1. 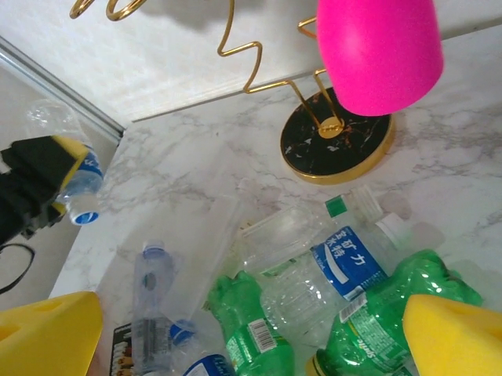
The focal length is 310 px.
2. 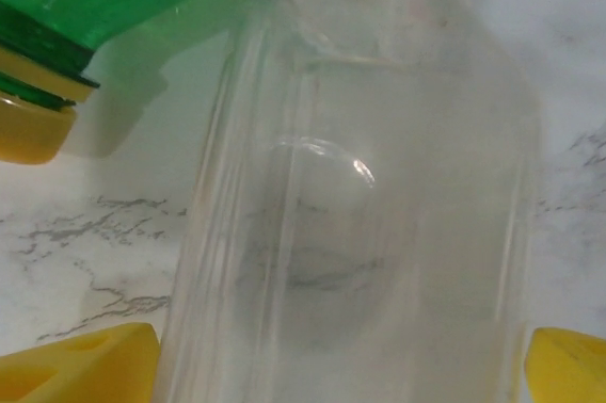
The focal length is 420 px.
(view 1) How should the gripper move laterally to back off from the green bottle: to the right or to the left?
left
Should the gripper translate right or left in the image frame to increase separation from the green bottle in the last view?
right
